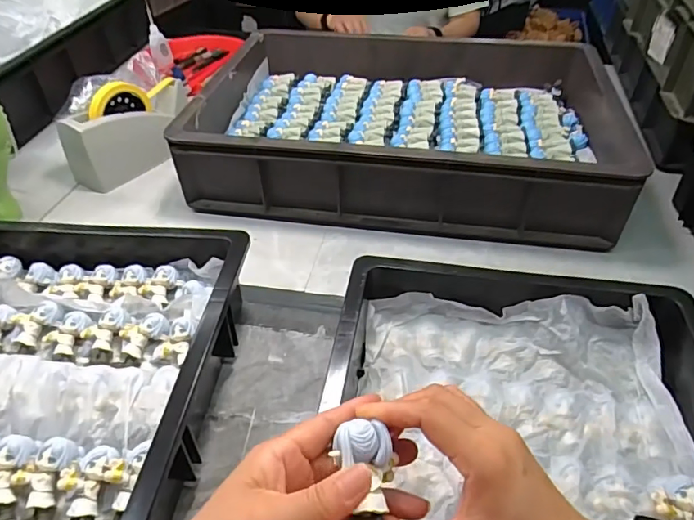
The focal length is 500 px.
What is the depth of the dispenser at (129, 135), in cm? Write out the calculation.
Endpoints: (65, 156), (187, 92)
Real span: about 20.6 cm
Apparent span = sqrt((187 - 65)^2 + (156 - 92)^2) = 138 px
Distance = focal length * real span / apparent span = 500 * 20.6 / 138 = 74.6 cm
